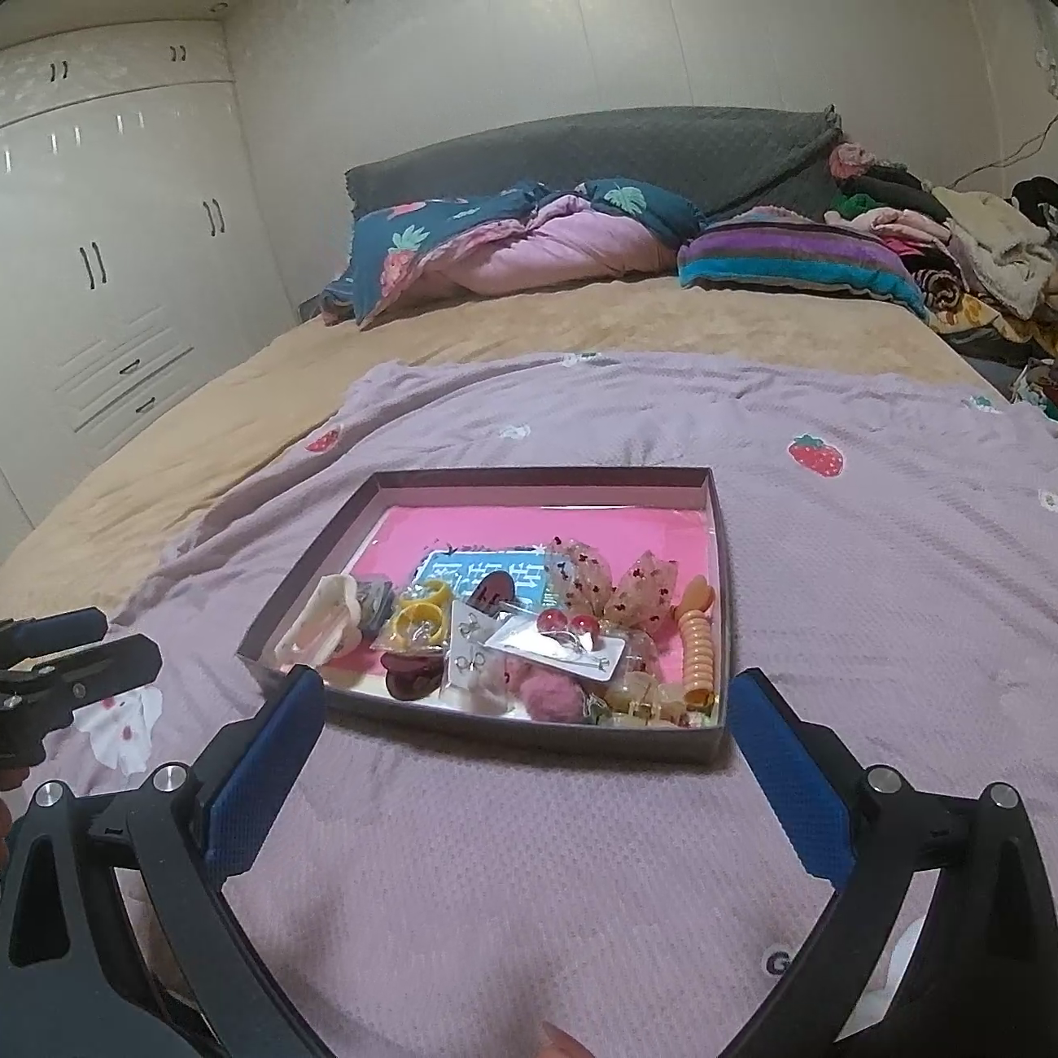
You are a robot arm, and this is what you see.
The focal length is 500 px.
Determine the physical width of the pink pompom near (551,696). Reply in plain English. 34 mm
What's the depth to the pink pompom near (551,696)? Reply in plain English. The pink pompom near (551,696) sits about 245 mm away.
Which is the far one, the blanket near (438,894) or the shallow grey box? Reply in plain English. The shallow grey box is further away.
